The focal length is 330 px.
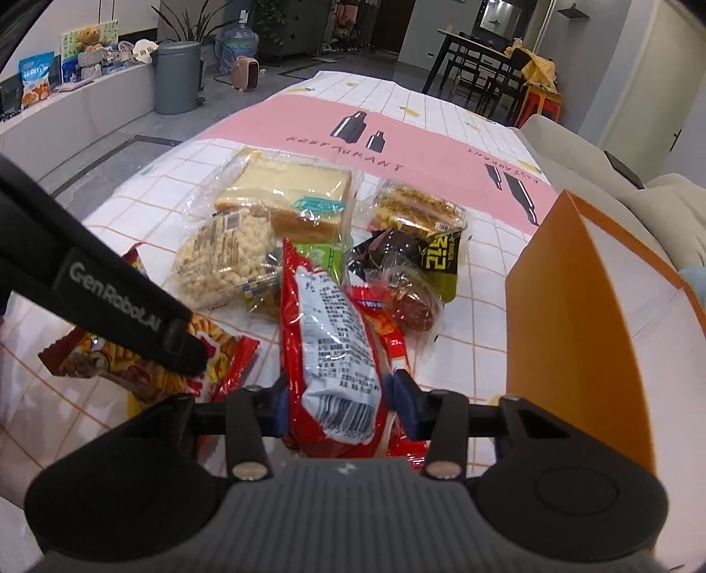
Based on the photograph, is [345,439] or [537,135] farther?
[537,135]

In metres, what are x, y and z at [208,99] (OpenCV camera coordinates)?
(-0.840, -1.188, 1.594)

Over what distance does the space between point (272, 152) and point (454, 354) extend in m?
0.322

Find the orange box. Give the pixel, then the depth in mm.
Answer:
(587, 318), 152 mm

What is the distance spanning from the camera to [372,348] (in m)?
0.130

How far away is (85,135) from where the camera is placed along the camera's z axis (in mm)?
1014

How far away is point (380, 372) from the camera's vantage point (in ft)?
0.405

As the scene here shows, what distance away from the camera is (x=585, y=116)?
1.697m

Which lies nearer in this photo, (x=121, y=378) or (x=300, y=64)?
(x=121, y=378)

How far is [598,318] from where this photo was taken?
0.464 ft

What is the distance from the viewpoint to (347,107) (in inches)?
22.54

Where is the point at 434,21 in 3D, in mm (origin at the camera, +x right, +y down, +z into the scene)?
(1214, -3883, 3322)

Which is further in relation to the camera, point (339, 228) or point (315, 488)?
point (339, 228)

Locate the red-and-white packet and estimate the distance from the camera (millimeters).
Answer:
[336,348], 115 millimeters

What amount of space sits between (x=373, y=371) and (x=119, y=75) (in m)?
1.794

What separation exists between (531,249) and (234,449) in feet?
0.941

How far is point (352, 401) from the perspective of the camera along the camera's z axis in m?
0.106

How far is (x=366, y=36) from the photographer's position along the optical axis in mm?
4280

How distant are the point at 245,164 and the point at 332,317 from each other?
0.813 ft
